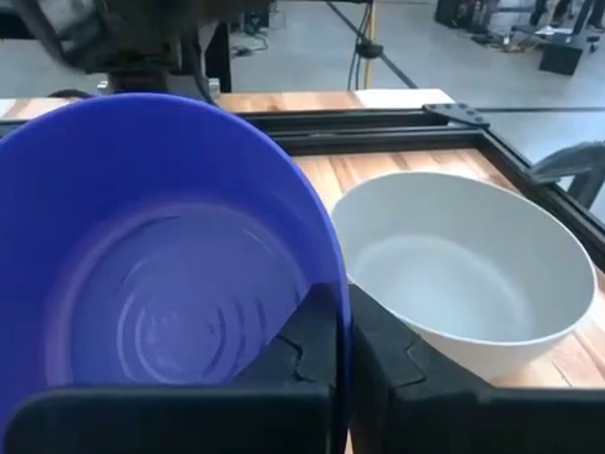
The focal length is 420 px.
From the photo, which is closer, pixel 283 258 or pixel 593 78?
pixel 283 258

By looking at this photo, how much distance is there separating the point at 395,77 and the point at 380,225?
10.590ft

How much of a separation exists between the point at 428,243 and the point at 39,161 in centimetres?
27.4

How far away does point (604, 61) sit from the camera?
12.451 ft

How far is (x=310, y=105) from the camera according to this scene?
0.56 metres

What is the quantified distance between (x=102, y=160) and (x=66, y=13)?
102 millimetres

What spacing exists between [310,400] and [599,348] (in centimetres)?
31.1

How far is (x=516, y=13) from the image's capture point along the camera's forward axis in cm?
427.0

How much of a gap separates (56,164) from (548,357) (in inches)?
11.26

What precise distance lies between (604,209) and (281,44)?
2.78 metres

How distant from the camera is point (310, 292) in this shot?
98mm

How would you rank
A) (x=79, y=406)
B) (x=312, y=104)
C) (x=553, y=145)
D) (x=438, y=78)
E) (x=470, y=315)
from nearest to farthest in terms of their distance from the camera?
(x=79, y=406) → (x=470, y=315) → (x=312, y=104) → (x=553, y=145) → (x=438, y=78)

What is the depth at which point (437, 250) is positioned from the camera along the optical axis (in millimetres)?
328

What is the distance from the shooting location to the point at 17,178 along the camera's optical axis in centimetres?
12.4

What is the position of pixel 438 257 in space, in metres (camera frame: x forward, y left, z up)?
(0.323, -0.104, -0.023)

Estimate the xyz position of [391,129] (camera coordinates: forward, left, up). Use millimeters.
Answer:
(478, -101, 111)

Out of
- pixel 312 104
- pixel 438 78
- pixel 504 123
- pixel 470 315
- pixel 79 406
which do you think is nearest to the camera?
pixel 79 406

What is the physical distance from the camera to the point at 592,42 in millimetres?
3948

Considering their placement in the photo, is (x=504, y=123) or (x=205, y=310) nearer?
(x=205, y=310)

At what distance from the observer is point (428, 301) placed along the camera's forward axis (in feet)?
0.97

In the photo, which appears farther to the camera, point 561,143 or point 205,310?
point 561,143

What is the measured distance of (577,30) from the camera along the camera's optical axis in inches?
149.85

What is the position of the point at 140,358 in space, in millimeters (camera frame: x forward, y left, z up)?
(140, 54, -44)
